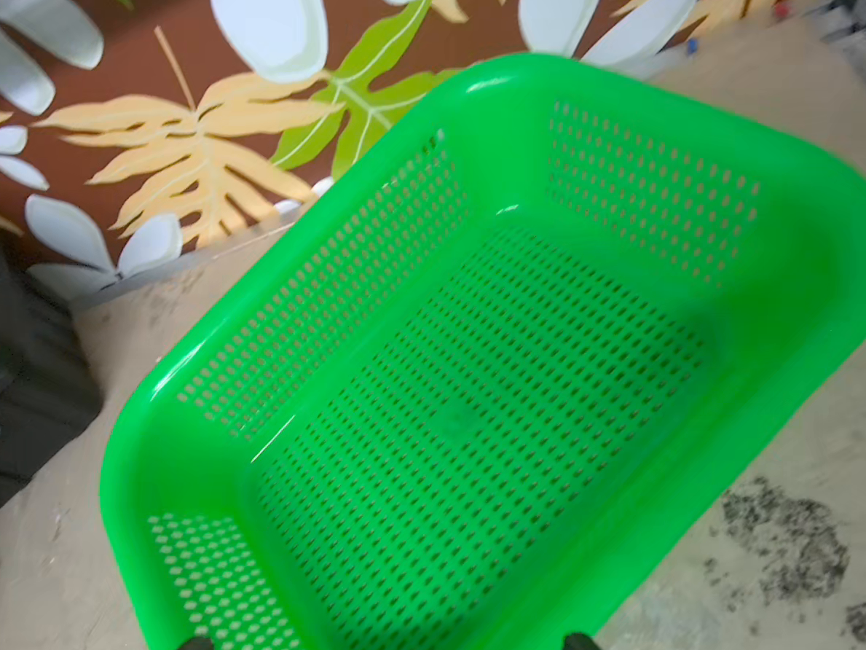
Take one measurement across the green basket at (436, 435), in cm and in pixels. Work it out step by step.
Real size ≈ 26.3 cm
Edge pixels: (271, 250), (637, 585)
Size in pixels = √((637 - 271)² + (585 - 250)²) = 496 px
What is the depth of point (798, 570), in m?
0.241
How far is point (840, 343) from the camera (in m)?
0.186
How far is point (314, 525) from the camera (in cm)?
33.7
